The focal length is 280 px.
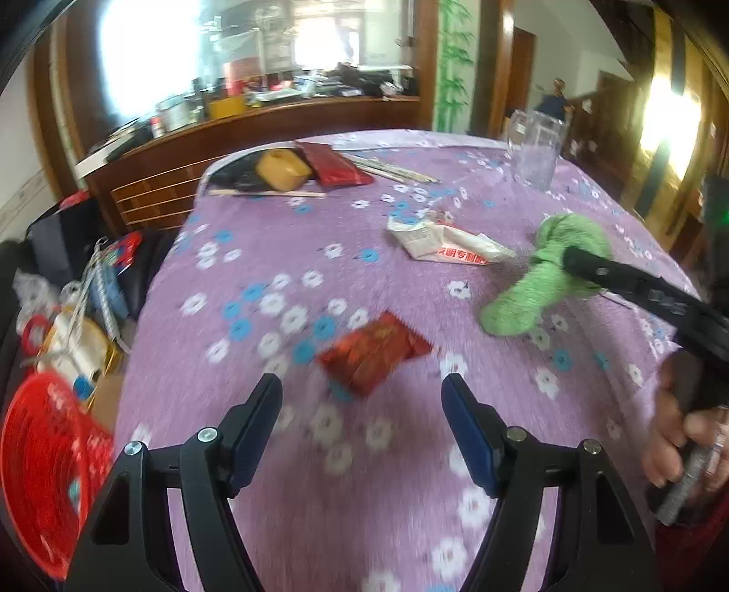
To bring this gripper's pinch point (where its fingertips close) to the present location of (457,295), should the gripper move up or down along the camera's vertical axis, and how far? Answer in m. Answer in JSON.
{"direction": "up", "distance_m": 0.043}

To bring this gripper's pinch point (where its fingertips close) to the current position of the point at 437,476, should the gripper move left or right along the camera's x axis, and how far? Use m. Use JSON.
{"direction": "right", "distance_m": 0.046}

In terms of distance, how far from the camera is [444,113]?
2.623 feet

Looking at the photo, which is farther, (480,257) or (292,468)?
(480,257)

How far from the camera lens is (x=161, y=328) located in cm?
21.3

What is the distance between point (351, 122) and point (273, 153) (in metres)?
0.427

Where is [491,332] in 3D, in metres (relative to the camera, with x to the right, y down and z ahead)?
(0.103, 0.023, 0.208)

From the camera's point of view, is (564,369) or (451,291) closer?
(564,369)

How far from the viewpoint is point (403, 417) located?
0.564 feet

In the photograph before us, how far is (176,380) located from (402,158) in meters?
0.500

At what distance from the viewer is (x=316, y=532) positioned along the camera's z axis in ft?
0.398

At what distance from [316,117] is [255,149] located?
30.3 cm

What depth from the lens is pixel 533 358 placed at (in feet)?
0.647

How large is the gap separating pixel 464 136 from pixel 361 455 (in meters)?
0.677

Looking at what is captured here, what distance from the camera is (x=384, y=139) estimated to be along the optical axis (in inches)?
20.71

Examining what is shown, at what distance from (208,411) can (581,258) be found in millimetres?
281

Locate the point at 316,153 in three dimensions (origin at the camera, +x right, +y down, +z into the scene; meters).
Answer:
(-0.076, -0.246, 0.405)

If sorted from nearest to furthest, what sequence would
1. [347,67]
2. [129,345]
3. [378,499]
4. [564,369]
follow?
[378,499], [564,369], [129,345], [347,67]

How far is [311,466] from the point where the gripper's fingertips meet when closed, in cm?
7.5

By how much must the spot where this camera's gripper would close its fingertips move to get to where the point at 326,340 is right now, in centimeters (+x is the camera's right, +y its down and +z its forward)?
(-2.8, -0.7, 8.2)

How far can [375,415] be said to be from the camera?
0.173m

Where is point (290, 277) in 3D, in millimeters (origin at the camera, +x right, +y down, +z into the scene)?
(-69, -26, 259)

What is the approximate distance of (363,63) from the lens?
0.640 m

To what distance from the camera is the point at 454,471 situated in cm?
14.6

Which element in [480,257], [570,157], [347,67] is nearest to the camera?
[480,257]

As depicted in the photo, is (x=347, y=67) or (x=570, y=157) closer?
(x=347, y=67)

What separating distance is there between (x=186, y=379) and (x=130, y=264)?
74.0cm
